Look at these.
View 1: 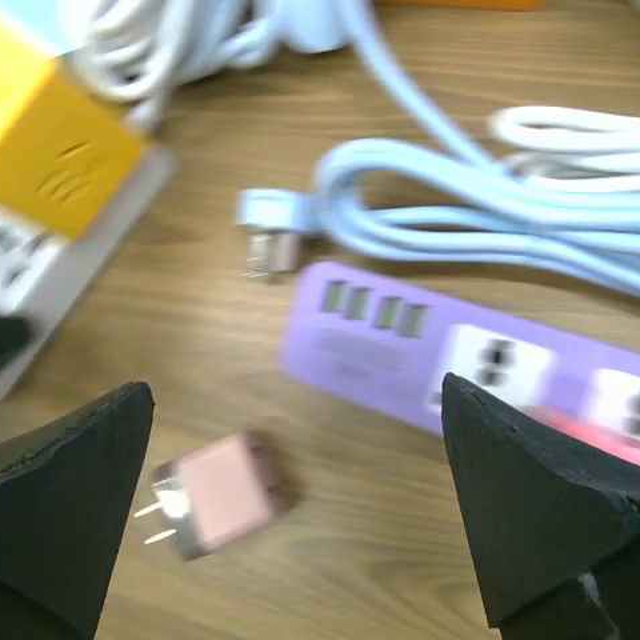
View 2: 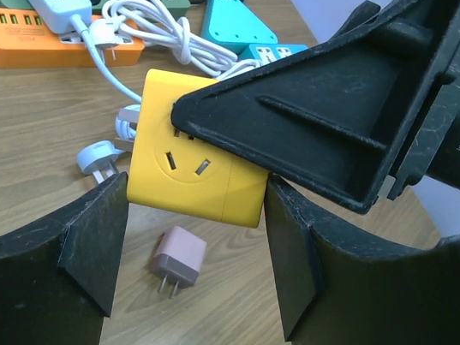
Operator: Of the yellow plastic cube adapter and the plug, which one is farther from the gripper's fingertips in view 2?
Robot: plug
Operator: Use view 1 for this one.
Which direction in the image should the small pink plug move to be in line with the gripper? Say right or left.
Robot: right
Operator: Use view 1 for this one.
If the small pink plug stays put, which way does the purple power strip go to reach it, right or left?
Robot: left
